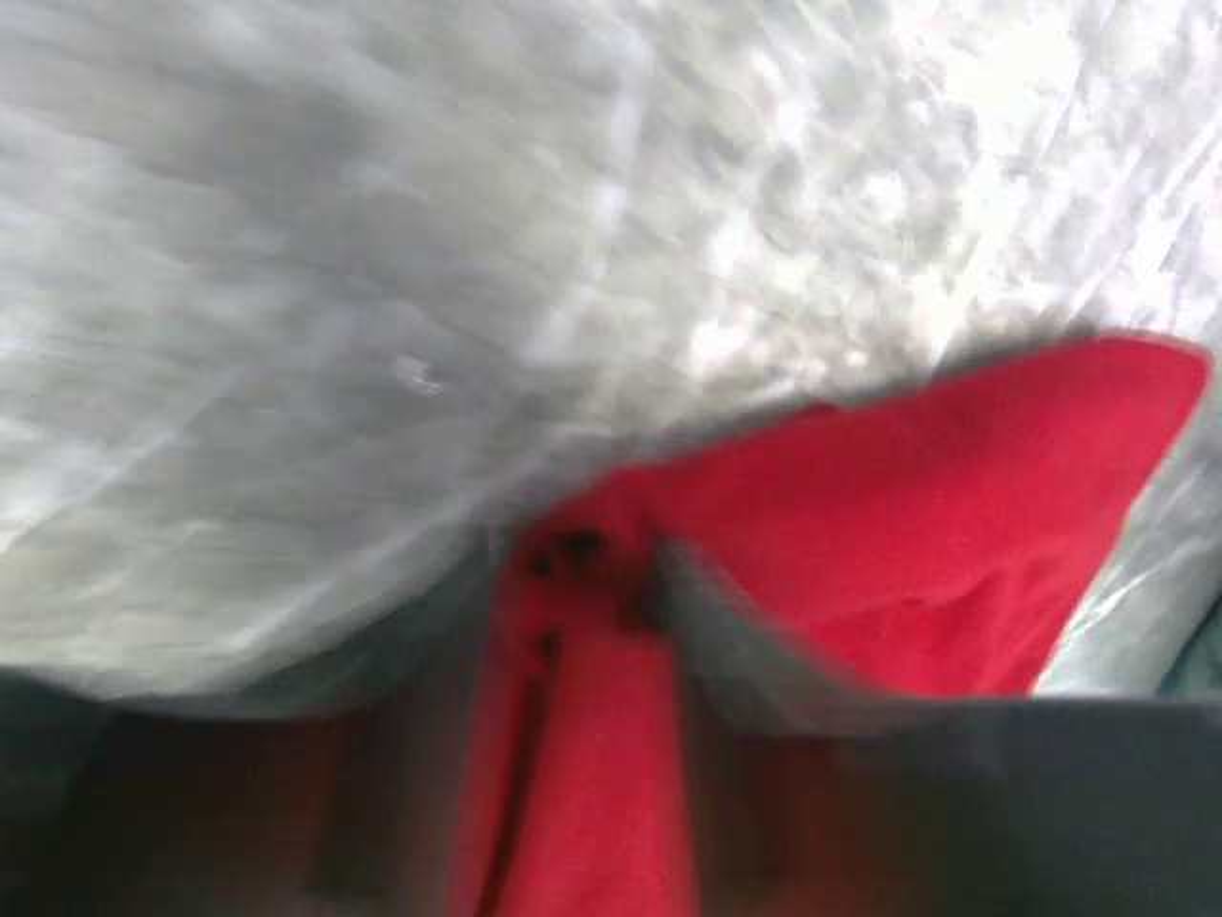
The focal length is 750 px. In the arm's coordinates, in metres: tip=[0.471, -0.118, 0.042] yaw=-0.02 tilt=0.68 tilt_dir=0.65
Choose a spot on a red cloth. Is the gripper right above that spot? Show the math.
Red cloth: at (923, 535)
Spot straight below the gripper: (526, 502)
Offset right in the image: about 0.095 m
Offset up in the image: about -0.021 m
Image right, in the arm's axes = (cos(yaw), sin(yaw)) = (cos(-0.02), sin(-0.02)) = (1.000, -0.020)
Image up, in the arm's axes = (-sin(yaw), cos(yaw)) = (0.020, 1.000)
Move = offset right * image right + offset up * image up = 0.095 * (1.000, -0.020) + (-0.021) * (0.020, 1.000) = (0.095, -0.023) m
Target = tip + move = (0.471, -0.118) + (0.095, -0.023) = (0.566, -0.141) m
Length of the move = sqrt(0.095^2 + (-0.023)^2) = 0.098 m
Lined up (within 0.02 m)? 0.098 >= 0.02, so no
